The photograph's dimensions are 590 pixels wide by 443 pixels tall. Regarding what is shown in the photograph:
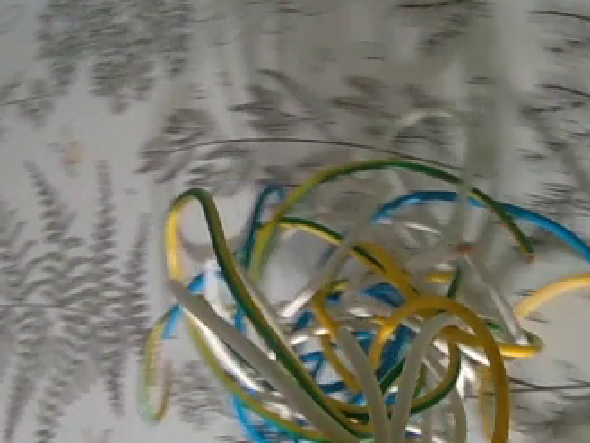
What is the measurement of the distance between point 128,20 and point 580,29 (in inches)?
5.59

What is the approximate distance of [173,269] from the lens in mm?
200

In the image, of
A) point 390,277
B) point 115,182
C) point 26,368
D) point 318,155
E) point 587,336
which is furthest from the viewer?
point 26,368

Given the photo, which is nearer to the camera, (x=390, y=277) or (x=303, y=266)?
(x=390, y=277)

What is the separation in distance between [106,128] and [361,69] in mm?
98

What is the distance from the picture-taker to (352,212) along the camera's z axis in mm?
162

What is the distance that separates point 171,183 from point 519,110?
0.347 ft

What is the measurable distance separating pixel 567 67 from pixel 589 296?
4.4 cm

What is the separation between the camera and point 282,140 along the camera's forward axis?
0.580ft

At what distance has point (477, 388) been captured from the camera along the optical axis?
138 mm

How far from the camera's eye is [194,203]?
0.20 m

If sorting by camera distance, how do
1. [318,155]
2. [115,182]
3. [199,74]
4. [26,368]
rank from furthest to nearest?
[26,368] → [115,182] → [199,74] → [318,155]

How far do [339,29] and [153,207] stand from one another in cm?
7.9

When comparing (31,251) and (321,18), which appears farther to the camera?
(31,251)

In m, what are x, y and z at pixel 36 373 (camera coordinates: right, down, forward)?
(-0.086, 0.051, 0.247)

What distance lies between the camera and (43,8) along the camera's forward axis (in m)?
0.25

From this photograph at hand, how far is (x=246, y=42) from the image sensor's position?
18.7cm

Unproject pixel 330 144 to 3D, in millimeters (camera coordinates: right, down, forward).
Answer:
(9, -18, 167)

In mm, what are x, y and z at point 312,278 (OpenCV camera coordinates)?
(4, 13, 163)

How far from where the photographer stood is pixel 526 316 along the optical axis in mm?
133

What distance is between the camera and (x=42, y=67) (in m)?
0.25

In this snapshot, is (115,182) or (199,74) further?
(115,182)

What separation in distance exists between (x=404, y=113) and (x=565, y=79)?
0.04 metres
